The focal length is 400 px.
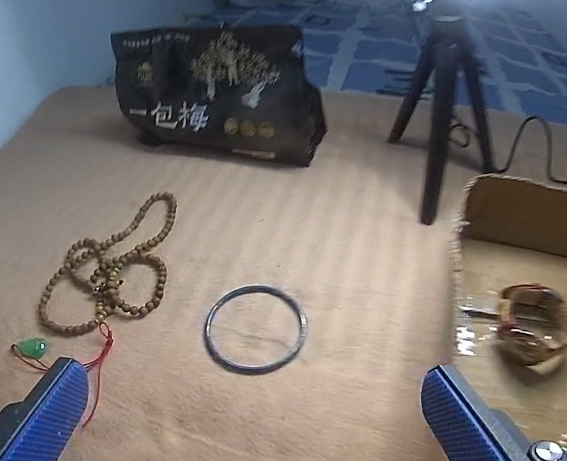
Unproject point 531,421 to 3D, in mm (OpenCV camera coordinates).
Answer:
(159, 117, 197)

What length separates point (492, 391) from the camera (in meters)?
0.218

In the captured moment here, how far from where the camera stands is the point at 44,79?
574 millimetres

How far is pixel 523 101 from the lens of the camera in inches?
21.31

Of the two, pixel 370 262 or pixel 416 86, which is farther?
pixel 416 86

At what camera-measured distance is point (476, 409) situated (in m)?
0.082

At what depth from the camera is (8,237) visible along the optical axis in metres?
0.358

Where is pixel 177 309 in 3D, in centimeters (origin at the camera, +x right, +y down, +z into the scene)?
(-7.8, 5.9, 28.7)

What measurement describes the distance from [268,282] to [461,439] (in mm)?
228

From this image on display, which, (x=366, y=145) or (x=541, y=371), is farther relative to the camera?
(x=366, y=145)

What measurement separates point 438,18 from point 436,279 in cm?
21.2

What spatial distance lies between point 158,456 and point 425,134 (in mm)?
423

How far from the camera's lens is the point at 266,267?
314mm

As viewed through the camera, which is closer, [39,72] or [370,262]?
[370,262]

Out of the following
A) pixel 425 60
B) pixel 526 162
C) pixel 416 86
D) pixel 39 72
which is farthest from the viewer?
pixel 39 72

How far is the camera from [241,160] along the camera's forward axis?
423 mm

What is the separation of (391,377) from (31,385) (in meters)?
0.254

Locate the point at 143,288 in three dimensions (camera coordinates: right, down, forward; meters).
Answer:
(-0.111, 0.046, 0.304)

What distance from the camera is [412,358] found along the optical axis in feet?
0.810

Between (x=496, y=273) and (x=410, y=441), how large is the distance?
149mm

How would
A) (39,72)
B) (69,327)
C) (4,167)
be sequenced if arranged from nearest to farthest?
(69,327) → (4,167) → (39,72)

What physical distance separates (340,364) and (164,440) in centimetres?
12.2

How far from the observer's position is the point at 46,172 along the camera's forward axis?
0.443 meters
